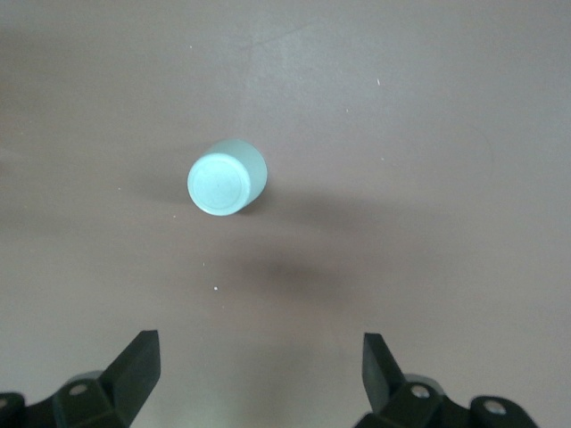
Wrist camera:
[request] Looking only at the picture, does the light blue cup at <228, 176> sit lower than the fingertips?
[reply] Nope.
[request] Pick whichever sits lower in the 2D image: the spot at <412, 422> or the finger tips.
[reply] The spot at <412, 422>.
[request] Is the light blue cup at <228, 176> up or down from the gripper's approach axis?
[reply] Up.
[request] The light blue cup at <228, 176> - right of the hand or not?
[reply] Nope.
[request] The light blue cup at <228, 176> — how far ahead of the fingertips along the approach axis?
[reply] 14.9 cm.
